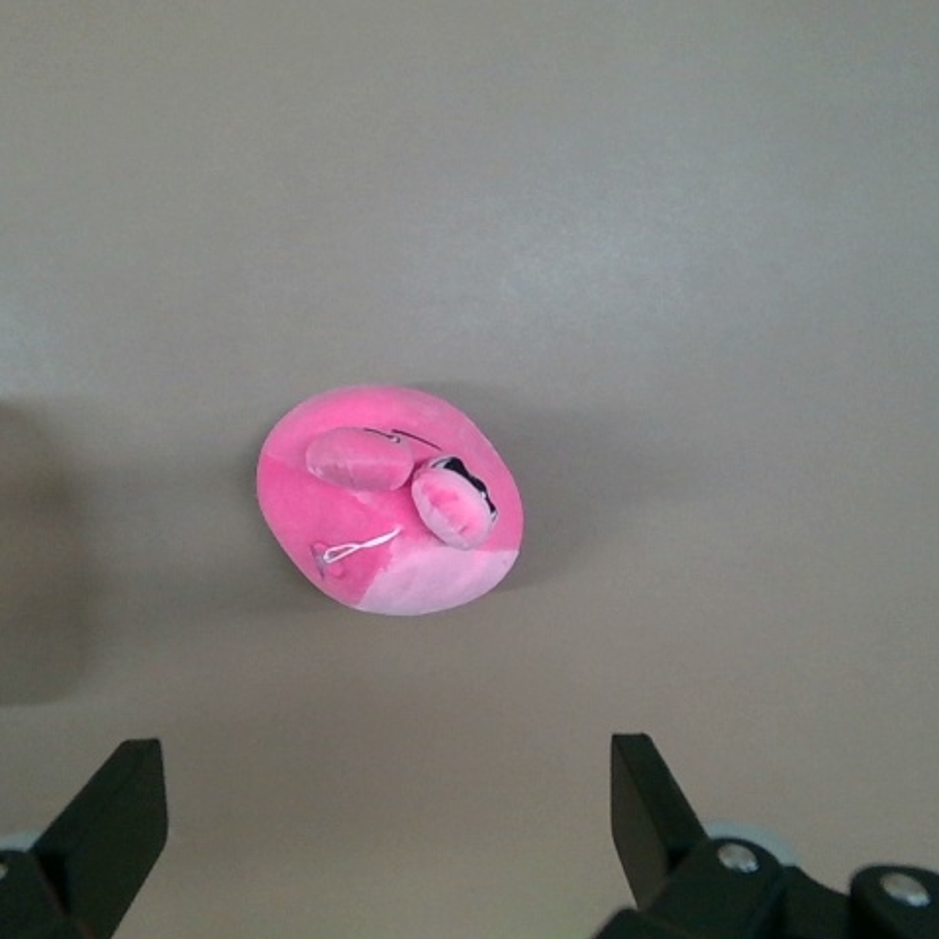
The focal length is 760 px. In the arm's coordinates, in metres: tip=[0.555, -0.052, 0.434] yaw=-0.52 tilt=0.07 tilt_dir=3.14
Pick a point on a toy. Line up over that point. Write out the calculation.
Toy: at (391, 500)
Where the gripper would land: (441, 513)
Offset right in the image ≈ -0.030 m
Offset up in the image ≈ 0.004 m
Image right, in the arm's axes = (cos(yaw), sin(yaw)) = (cos(-0.52), sin(-0.52)) = (0.868, -0.497)
Image up, in the arm's axes = (-sin(yaw), cos(yaw)) = (0.497, 0.868)
Move = offset right * image right + offset up * image up = -0.030 * (0.868, -0.497) + 0.004 * (0.497, 0.868) = (-0.024, 0.018) m
New position = tip + move = (0.555, -0.052) + (-0.024, 0.018) = (0.531, -0.034) m
Length of the move = sqrt((-0.024)^2 + 0.018^2) = 0.030 m
Lined up before moving (within 0.02 m)? 0.030 >= 0.02, so no
